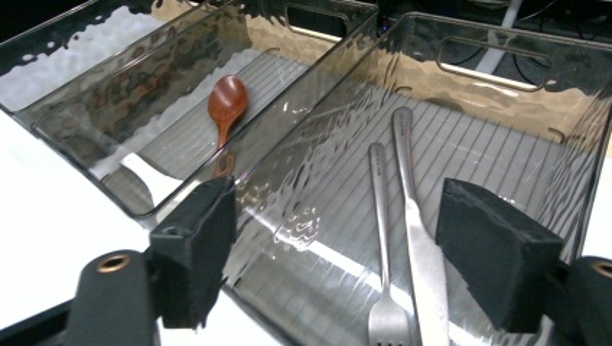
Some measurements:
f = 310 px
estimated 3D distance, the surface at (507, 173) to the surface at (504, 182):
0.4 in
distance camera to the surface at (100, 165):
12.1 in
the surface at (290, 199) vs the surface at (62, 54) farther:
the surface at (62, 54)
Distance (the surface at (62, 54), the surface at (52, 32)):
1.0 in
